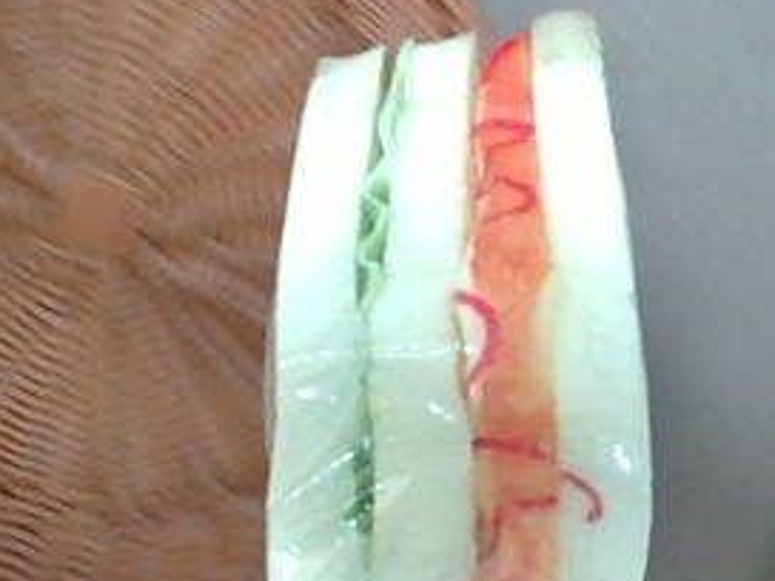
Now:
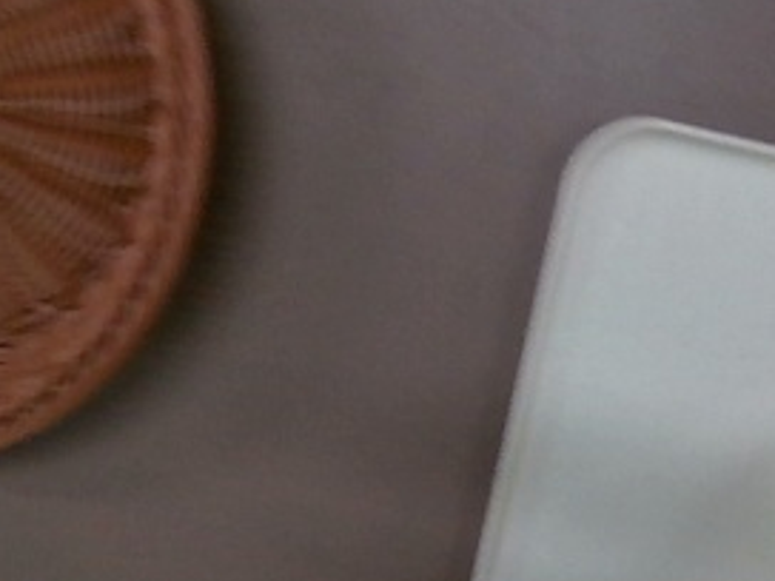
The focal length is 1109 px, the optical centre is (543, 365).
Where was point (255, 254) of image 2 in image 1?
hidden
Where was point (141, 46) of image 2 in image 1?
hidden
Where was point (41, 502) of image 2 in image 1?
out of view
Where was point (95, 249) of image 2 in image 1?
hidden
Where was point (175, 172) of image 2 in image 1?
hidden
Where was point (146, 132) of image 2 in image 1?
hidden
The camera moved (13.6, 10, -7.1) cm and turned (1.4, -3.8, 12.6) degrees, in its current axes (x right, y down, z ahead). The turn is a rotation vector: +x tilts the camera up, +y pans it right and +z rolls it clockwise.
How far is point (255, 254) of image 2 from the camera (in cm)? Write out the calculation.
In image 1: hidden, so can't triangulate
Depth ~ 47.5 cm
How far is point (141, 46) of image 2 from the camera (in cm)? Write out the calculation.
In image 1: hidden, so can't triangulate
Depth ~ 44.8 cm
